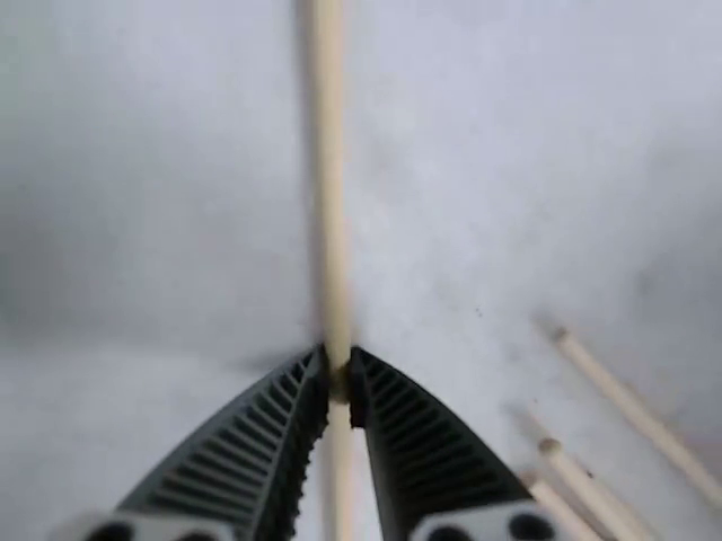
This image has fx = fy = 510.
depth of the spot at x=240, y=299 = 12 cm.
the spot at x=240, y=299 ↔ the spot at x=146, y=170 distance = 3 cm.
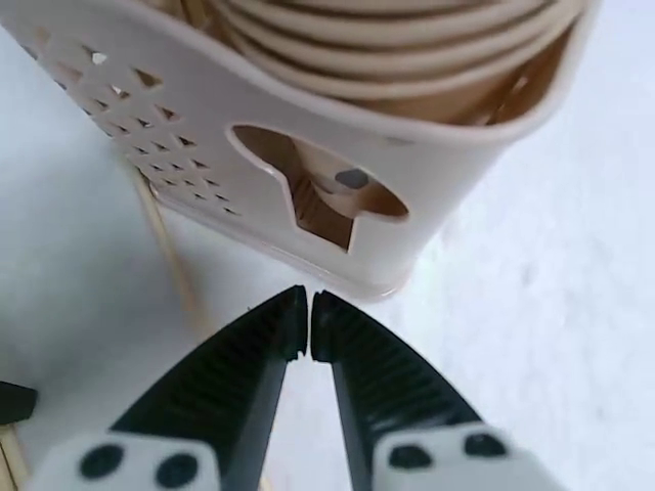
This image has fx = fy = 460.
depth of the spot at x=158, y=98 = 12 cm.
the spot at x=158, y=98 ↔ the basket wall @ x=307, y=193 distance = 6 cm.
